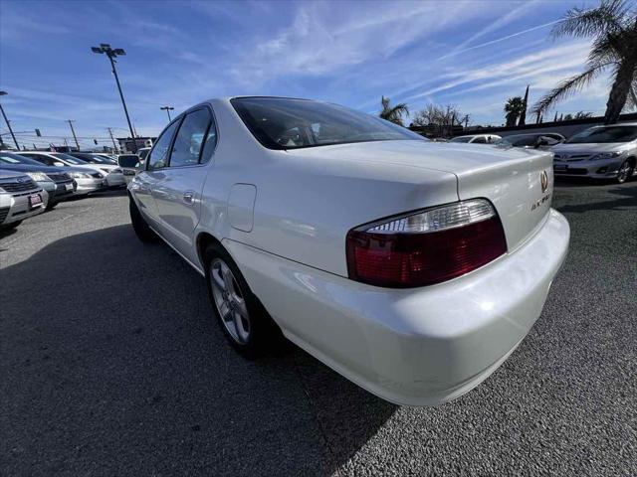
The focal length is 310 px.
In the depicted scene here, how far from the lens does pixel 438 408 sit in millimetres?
1568

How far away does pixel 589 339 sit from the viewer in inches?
77.2

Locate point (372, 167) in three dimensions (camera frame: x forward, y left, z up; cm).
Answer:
(112, -20, 26)

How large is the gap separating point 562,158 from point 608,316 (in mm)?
6947

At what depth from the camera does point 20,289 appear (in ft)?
10.3

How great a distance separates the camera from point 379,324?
0.98 meters

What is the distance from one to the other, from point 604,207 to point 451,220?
18.9 ft

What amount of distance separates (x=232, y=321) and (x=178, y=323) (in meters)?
0.62

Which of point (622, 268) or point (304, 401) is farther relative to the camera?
point (622, 268)

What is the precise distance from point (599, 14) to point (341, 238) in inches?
534

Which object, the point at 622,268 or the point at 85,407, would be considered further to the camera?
the point at 622,268

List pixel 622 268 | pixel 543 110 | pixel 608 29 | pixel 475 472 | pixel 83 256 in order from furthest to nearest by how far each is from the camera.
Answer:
pixel 543 110, pixel 608 29, pixel 83 256, pixel 622 268, pixel 475 472

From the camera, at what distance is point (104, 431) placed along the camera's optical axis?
151 centimetres

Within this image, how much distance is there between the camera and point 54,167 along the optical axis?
29.7ft

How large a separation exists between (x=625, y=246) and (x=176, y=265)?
4.97 meters

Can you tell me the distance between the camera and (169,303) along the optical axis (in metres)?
2.71

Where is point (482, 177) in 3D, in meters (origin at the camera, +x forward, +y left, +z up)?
(1.10, -0.58, 0.22)

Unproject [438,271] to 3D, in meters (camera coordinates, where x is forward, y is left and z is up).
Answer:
(1.02, -0.40, -0.11)

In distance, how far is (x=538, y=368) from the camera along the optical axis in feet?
5.78

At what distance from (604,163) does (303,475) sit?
8899 millimetres

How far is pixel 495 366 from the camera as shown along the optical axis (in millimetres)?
1154

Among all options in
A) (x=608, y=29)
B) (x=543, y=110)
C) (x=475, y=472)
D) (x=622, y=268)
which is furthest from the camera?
(x=543, y=110)

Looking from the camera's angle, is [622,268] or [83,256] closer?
[622,268]
